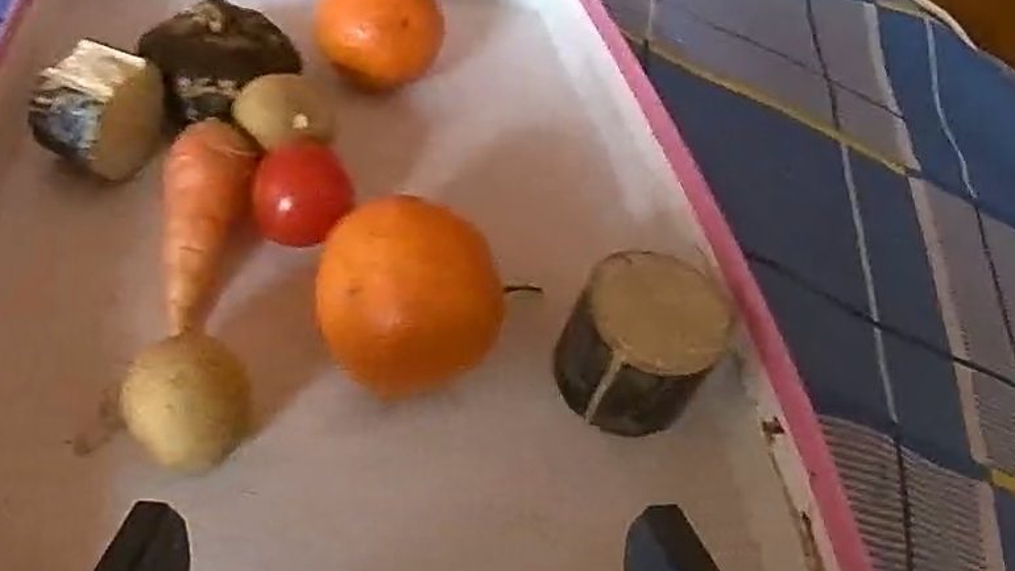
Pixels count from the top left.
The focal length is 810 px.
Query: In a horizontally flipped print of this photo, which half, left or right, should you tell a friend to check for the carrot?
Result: right
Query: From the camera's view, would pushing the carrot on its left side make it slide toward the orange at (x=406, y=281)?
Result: yes
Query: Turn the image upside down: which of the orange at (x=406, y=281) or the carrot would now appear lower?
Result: the carrot
